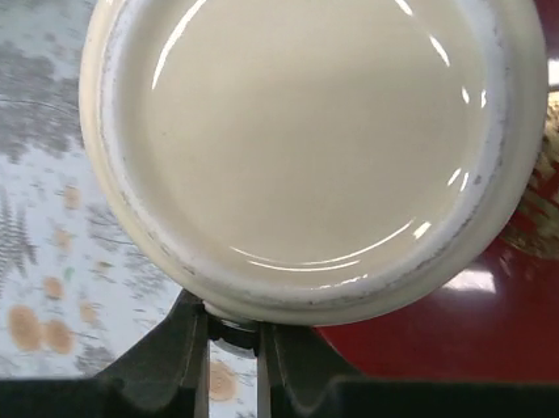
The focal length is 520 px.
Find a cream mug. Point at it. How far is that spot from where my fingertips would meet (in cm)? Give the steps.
Where the fingertips would meet: pixel (238, 287), depth ≈ 14.9 cm
Cream mug: pixel (314, 91), depth ≈ 9.1 cm
Ahead = object depth − fingertip depth = 9.1 − 14.9 = -5.8 cm
Right of the fingertips ≈ 1.4 cm
Down from the fingertips ≈ -4.2 cm
Total distance = √(ahead² + right² + down²) = √((-5.8)² + 1.4² + (-4.2)²) = 7.3 cm
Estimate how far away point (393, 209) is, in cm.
9.2
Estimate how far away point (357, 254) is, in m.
0.093
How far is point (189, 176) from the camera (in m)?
0.098
